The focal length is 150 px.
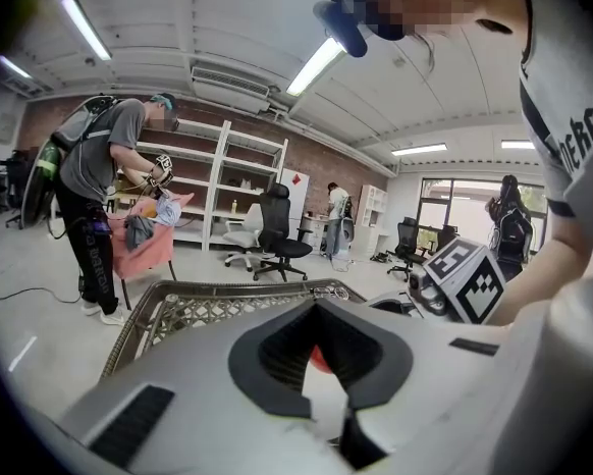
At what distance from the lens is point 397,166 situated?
3338 mm

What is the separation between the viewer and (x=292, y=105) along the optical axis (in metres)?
2.08

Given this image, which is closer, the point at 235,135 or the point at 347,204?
the point at 235,135

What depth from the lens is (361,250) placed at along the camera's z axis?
3.40m

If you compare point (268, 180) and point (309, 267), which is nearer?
point (309, 267)

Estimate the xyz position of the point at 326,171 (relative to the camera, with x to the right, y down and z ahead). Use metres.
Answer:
(0.629, -1.388, 3.014)

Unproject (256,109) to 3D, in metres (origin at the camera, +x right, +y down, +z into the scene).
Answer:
(-0.691, -2.072, 1.992)

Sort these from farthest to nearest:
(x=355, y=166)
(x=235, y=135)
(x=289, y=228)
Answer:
(x=355, y=166) → (x=289, y=228) → (x=235, y=135)

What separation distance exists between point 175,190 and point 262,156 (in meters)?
1.53

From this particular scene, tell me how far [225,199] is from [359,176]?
9.894ft

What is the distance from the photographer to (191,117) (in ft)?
5.87

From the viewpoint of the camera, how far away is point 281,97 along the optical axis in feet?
6.29

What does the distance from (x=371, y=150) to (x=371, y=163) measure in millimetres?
351

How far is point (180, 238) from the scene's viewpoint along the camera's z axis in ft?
5.97

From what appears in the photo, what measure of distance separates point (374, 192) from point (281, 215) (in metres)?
2.81

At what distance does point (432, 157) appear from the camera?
239.9cm

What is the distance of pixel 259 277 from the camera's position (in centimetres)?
162.9

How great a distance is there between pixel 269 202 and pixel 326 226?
1.45 m

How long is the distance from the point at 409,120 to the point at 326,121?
150.5 cm

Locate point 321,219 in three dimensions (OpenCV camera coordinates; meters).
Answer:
(0.464, -0.331, 2.803)

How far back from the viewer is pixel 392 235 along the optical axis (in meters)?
3.69

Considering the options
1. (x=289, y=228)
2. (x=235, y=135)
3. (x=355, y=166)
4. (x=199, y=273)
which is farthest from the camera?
(x=355, y=166)

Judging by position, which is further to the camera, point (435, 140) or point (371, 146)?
point (371, 146)
